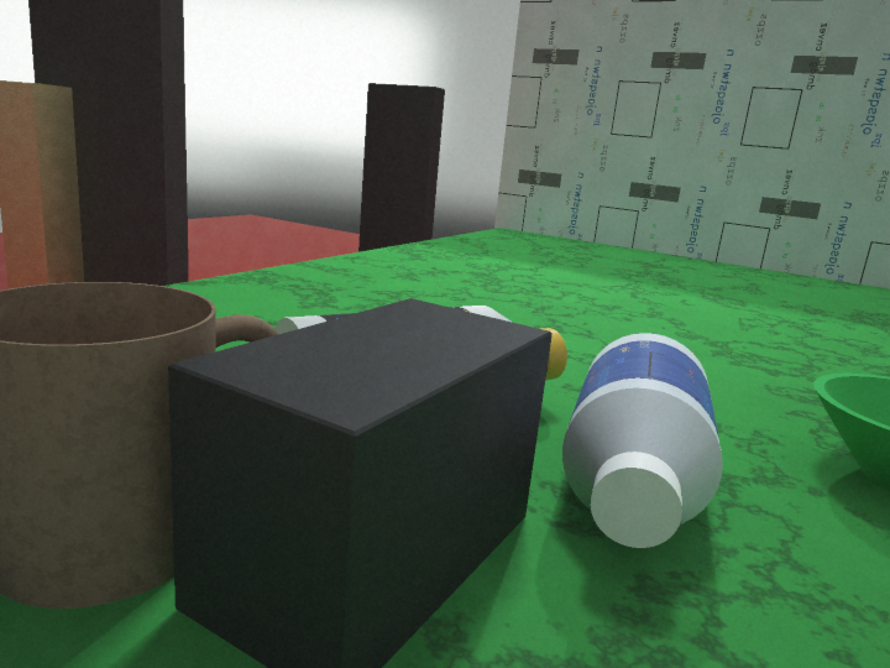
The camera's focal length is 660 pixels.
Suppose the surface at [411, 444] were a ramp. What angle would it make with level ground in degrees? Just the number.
90
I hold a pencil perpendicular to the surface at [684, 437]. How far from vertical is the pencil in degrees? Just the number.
49
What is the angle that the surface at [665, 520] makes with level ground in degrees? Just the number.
90
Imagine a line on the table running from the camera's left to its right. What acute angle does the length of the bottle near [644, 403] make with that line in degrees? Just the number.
72
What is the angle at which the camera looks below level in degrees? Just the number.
16
